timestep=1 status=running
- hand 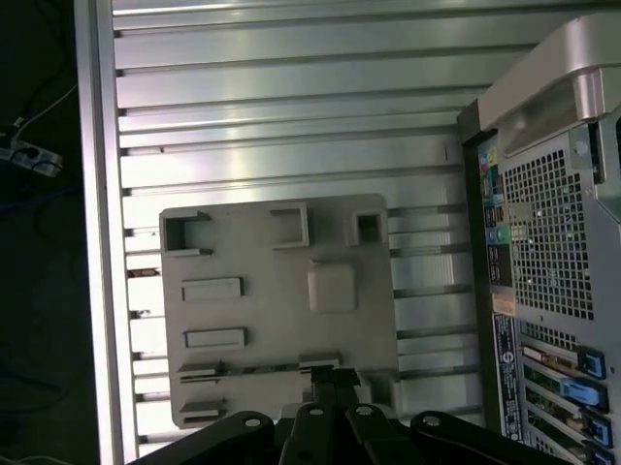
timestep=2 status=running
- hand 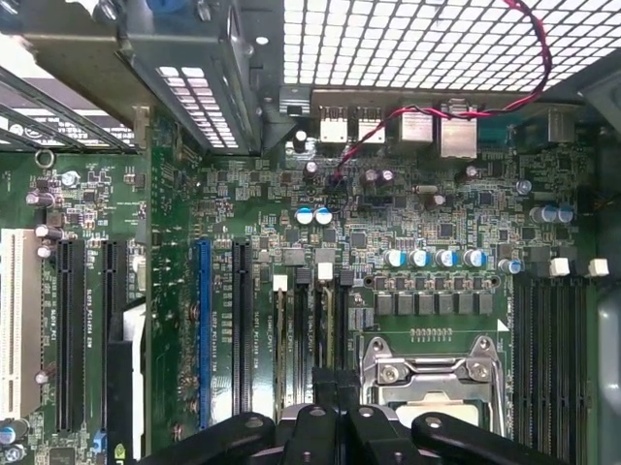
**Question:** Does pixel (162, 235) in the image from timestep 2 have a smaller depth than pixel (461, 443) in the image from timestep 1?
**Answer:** no

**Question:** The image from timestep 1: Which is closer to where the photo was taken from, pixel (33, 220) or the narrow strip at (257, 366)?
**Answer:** narrow strip at (257, 366)

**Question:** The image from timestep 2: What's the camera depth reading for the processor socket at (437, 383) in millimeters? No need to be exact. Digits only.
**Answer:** 190

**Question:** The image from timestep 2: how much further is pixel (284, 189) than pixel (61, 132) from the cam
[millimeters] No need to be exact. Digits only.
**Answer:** 34

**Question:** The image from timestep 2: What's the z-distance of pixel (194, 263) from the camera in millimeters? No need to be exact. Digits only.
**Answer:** 170

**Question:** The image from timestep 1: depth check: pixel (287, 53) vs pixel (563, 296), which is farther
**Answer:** pixel (287, 53)

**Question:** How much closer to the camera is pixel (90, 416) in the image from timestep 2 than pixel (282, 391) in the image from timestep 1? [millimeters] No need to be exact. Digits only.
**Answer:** 174

